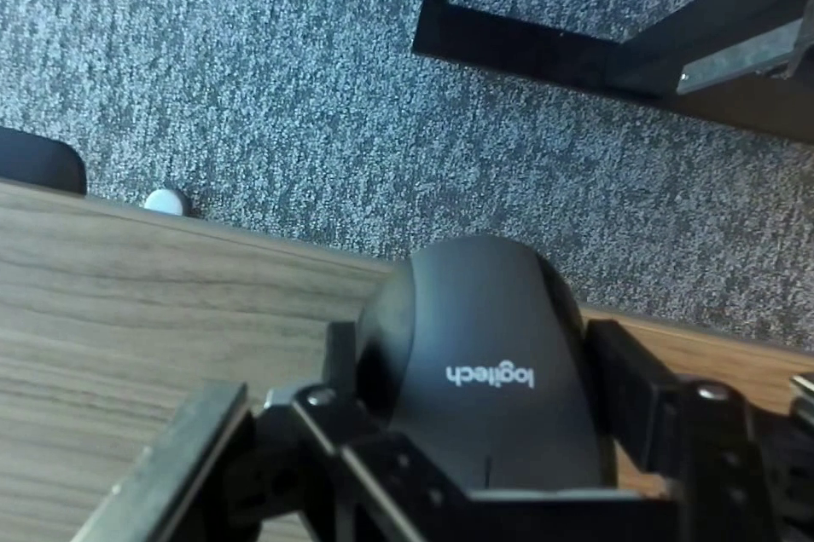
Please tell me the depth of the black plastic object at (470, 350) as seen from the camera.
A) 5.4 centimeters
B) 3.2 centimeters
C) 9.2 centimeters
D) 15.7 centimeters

D

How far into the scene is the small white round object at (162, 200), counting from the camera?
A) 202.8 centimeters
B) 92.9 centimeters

B

